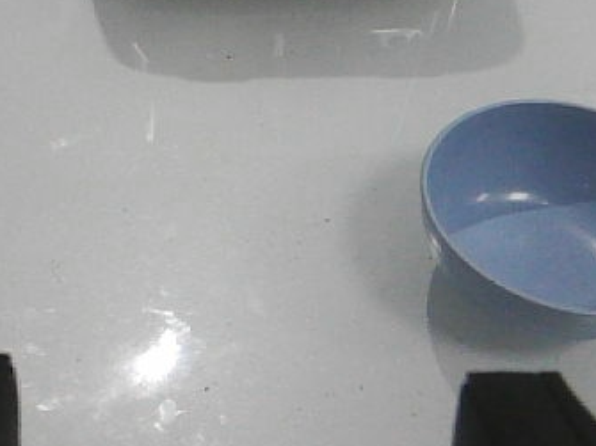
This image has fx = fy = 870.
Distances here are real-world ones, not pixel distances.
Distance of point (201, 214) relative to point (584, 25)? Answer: 30.8 cm
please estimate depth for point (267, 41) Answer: 57.6 cm
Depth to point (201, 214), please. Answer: 47.3 cm
